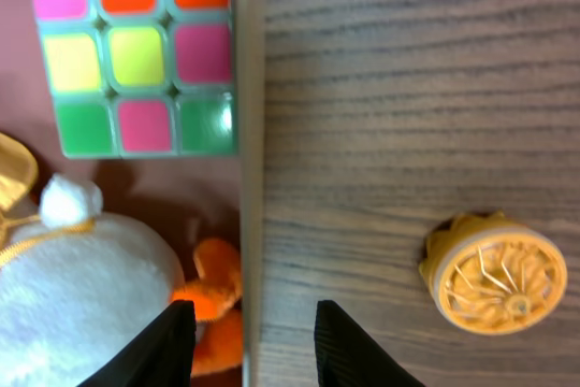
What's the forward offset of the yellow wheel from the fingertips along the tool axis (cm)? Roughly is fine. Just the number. 5
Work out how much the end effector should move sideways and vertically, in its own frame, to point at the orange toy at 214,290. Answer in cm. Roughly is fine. left 1, then down 3
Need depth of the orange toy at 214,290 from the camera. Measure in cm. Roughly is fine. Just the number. 15
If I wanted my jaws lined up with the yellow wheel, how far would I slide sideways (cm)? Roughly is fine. right 10
